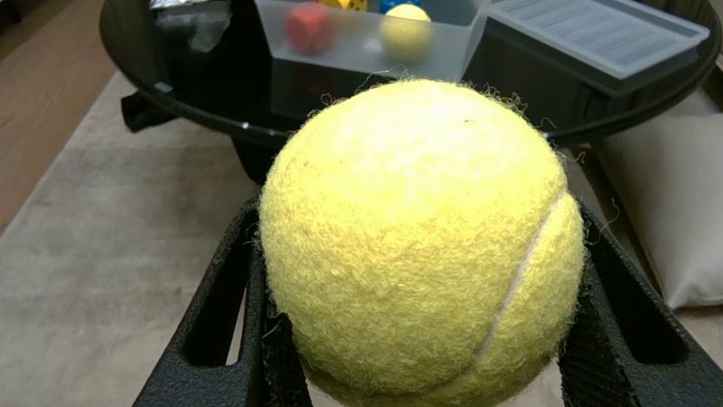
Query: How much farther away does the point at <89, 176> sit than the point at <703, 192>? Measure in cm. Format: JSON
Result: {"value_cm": 25.2}
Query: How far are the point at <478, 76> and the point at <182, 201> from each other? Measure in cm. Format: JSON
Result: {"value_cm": 70.1}
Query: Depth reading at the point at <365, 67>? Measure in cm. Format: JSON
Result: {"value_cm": 62.7}
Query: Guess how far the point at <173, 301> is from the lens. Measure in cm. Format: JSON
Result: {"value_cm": 90.2}
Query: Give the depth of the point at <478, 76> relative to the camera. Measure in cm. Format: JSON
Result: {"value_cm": 63.7}
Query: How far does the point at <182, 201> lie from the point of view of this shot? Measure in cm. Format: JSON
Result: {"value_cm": 109.9}
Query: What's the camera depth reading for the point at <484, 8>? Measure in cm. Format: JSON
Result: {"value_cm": 61.2}
